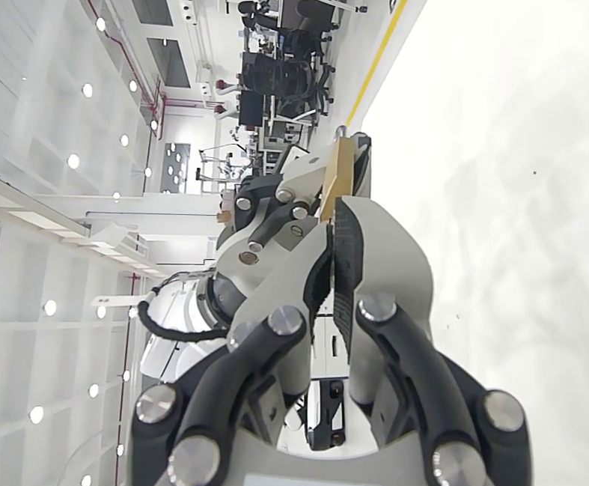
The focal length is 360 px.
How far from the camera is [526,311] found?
0.25m

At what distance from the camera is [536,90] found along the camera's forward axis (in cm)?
22.6

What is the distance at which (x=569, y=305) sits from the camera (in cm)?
21.2

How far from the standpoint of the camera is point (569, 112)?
201 millimetres

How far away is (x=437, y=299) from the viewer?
1.237 ft

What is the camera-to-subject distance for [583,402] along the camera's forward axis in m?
0.20

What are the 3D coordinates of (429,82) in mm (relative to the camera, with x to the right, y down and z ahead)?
(148, -175, 369)

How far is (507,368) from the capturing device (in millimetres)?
272

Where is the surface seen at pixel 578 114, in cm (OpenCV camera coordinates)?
(17.0, -7.6, 19.6)

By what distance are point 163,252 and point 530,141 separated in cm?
653.4

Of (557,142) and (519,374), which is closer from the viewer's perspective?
(557,142)

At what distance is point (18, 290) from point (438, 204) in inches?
196.90

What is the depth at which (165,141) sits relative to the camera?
257.83 inches

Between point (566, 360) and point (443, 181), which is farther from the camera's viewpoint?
point (443, 181)

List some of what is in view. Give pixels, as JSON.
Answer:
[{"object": "padlock", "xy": [337, 178]}]

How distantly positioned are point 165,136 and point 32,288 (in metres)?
3.45

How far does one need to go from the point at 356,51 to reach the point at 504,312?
3.38 metres

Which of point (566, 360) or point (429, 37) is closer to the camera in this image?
point (566, 360)
